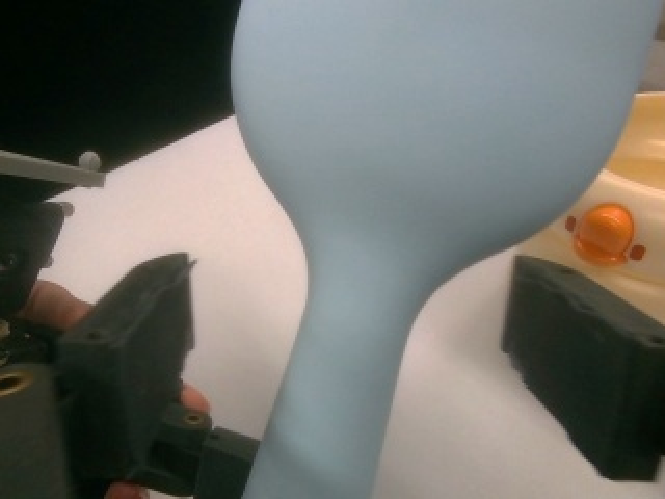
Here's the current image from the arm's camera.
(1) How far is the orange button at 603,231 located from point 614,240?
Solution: 0.4 cm
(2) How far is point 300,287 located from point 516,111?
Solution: 21.8 cm
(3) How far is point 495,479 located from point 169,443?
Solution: 13.6 cm
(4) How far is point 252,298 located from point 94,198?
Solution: 20.0 cm
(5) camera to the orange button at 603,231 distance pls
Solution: 15.9 cm
